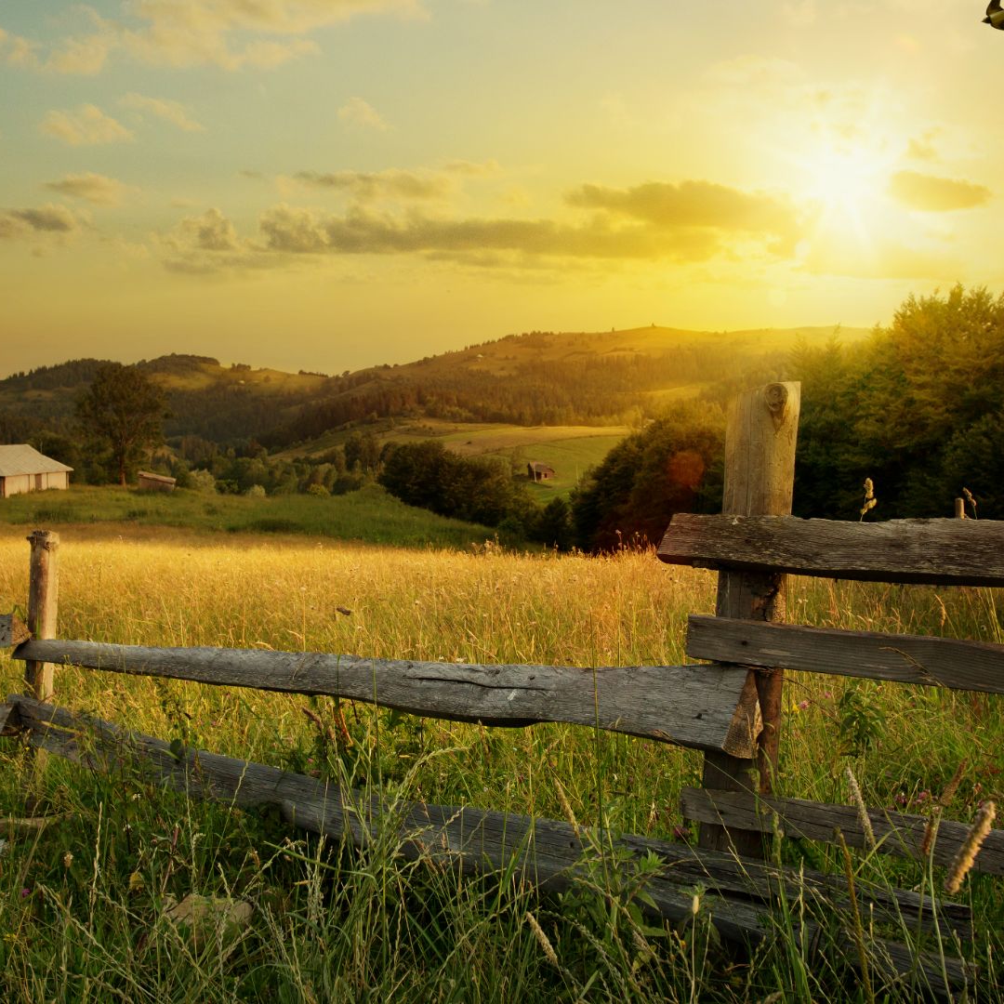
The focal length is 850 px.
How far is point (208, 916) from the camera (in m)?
2.650
